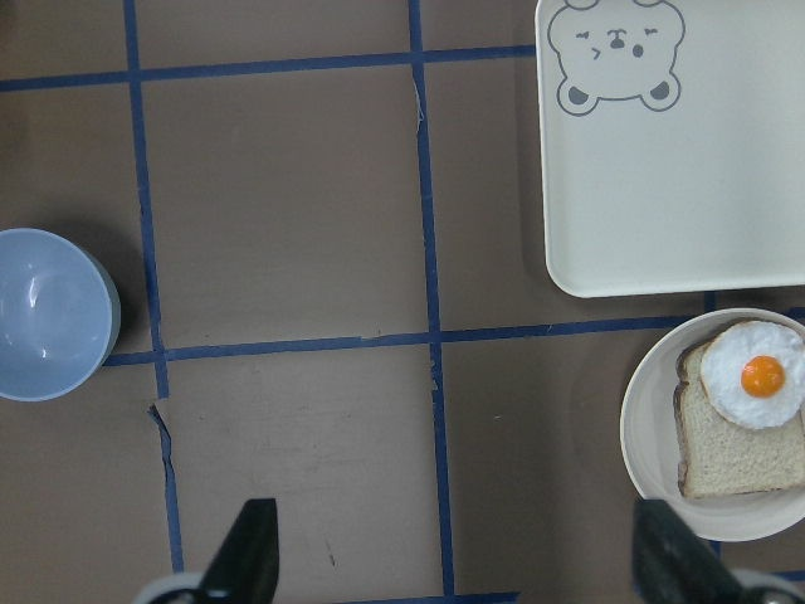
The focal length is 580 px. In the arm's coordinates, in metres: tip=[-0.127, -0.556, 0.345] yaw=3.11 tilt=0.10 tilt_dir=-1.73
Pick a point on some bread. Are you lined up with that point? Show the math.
Bread: at (727, 458)
Going straight down, the gripper lands at: (419, 363)
Gap right in the image ≈ 0.258 m
Gap up in the image ≈ -0.085 m
Image right, in the arm's axes = (cos(yaw), sin(yaw)) = (cos(3.11), sin(3.11)) = (-1.000, 0.032)
Image up, in the arm's axes = (-sin(yaw), cos(yaw)) = (-0.032, -1.000)
Move = gap right × image right + gap up × image up = 0.258 × (-1.000, 0.032) + (-0.085) × (-0.032, -1.000) = (-0.255, 0.093) m
New position = tip + move = (-0.127, -0.556) + (-0.255, 0.093) = (-0.382, -0.463) m
Length of the move = √((-0.255)² + 0.093²) = 0.271 m
Lined up (within 0.02 m)? 0.271 ≥ 0.02, so no
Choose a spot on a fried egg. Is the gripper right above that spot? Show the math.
Fried egg: at (752, 365)
Going straight down, the gripper lands at: (419, 363)
Gap right in the image ≈ 0.272 m
Gap up in the image ≈ -0.005 m
Image right, in the arm's axes = (cos(yaw), sin(yaw)) = (cos(3.11), sin(3.11)) = (-1.000, 0.032)
Image up, in the arm's axes = (-sin(yaw), cos(yaw)) = (-0.032, -1.000)
Move = gap right × image right + gap up × image up = 0.272 × (-1.000, 0.032) + (-0.005) × (-0.032, -1.000) = (-0.272, 0.014) m
New position = tip + move = (-0.127, -0.556) + (-0.272, 0.014) = (-0.399, -0.542) m
Length of the move = √((-0.272)² + 0.014²) = 0.272 m
Lined up (within 0.02 m)? 0.272 ≥ 0.02, so no
